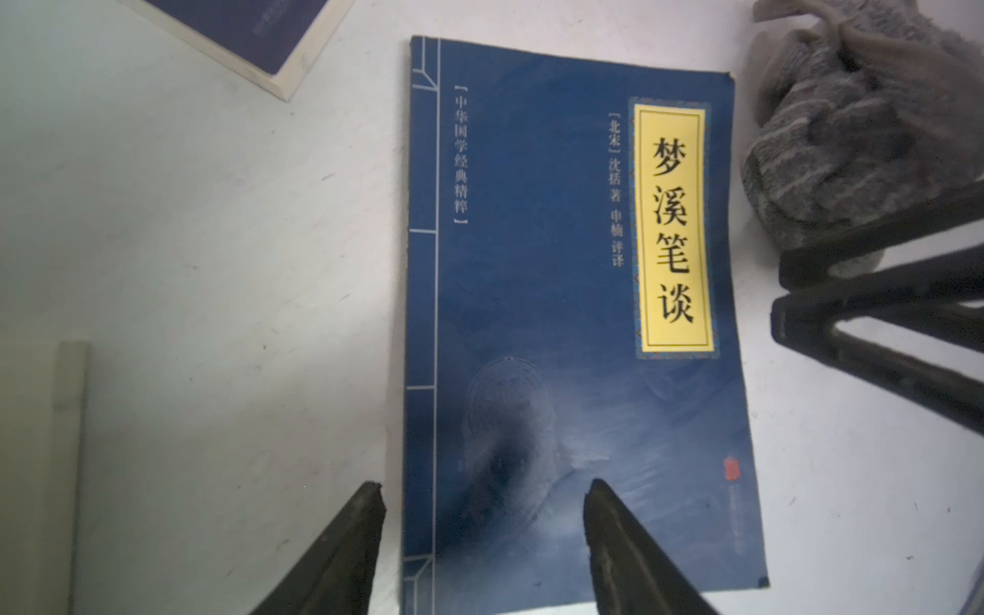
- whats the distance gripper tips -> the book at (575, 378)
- 6cm from the fingertips.
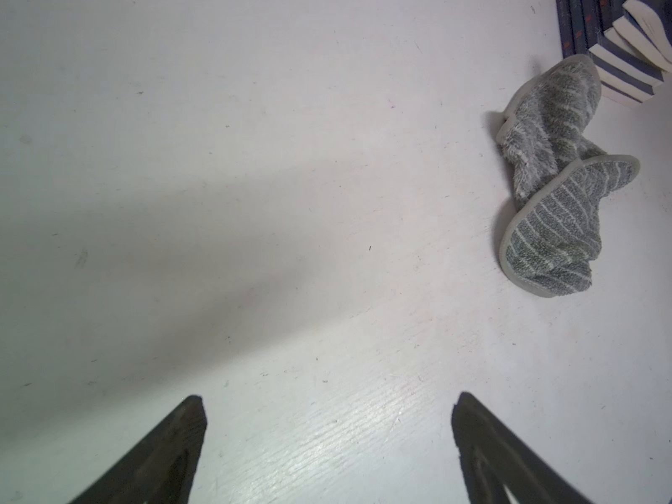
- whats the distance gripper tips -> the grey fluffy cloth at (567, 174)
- 29cm from the fingertips.
